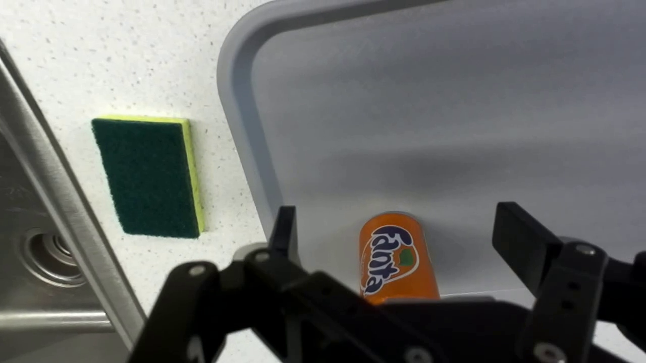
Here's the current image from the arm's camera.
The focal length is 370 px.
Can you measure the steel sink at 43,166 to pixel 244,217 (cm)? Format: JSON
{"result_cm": 18.2}
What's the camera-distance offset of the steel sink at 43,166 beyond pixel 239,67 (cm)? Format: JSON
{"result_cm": 6.5}
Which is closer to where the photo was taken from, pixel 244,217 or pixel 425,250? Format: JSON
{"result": "pixel 425,250"}
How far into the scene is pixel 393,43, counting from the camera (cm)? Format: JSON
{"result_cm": 25.5}
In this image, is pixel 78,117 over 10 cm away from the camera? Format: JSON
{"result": true}
